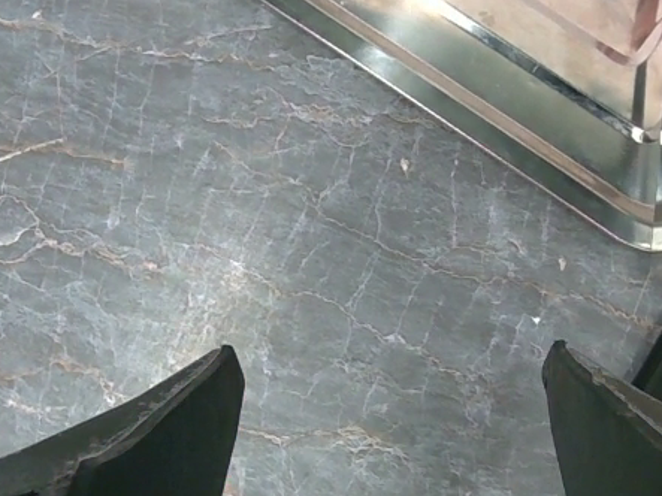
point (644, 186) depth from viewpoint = 24.1 cm
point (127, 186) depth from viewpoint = 27.4 cm
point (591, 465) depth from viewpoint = 10.9 cm
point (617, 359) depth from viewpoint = 23.4 cm
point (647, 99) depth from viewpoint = 24.9 cm
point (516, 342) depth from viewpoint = 24.0 cm
